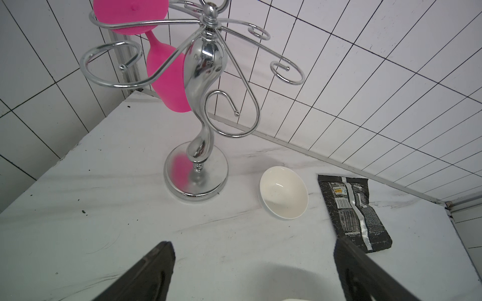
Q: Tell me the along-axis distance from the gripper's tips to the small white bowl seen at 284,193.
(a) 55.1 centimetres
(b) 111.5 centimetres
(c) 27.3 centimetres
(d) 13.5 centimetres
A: c
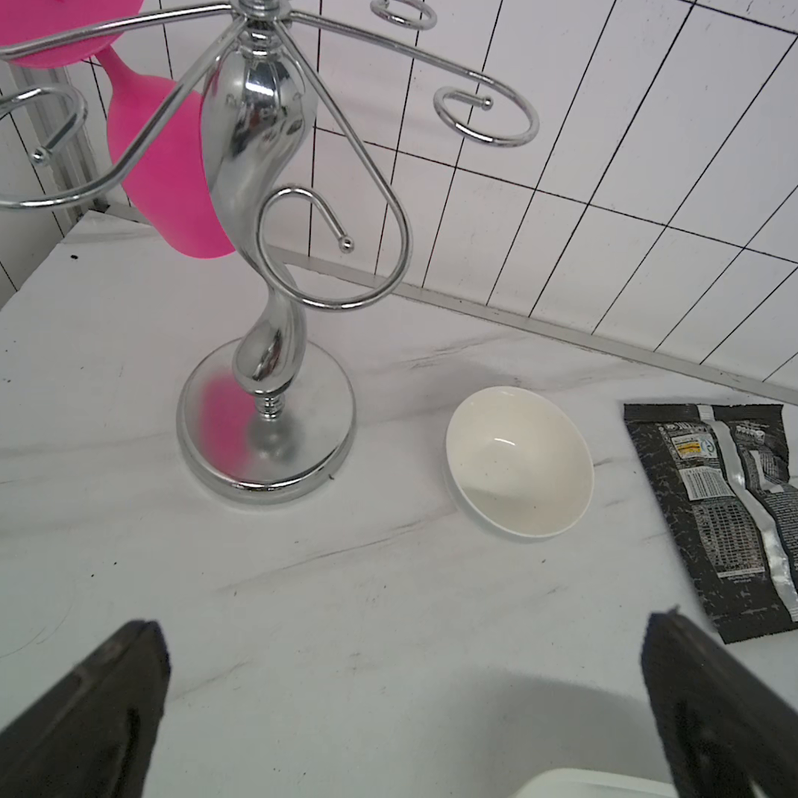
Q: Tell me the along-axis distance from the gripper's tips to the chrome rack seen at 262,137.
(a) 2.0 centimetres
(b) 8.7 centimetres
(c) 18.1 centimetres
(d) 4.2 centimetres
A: c
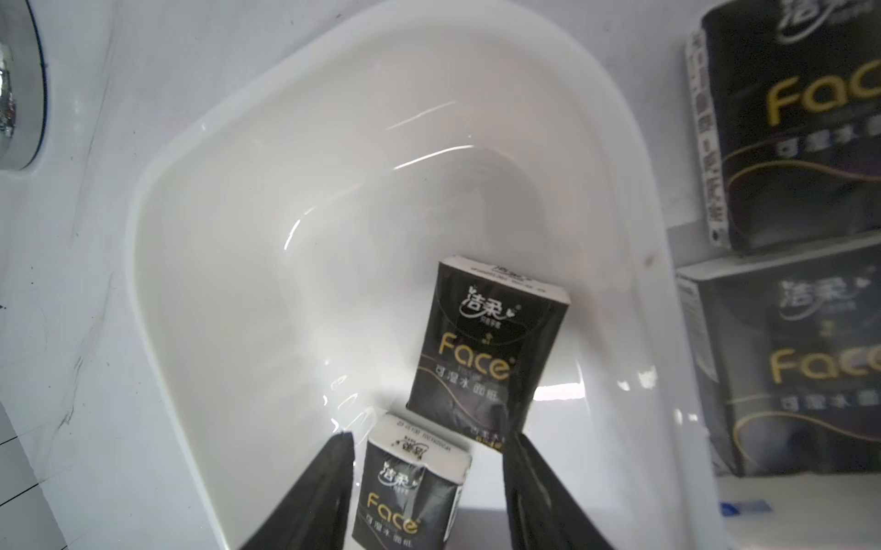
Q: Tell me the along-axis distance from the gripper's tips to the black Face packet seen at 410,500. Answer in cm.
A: 1.8 centimetres.
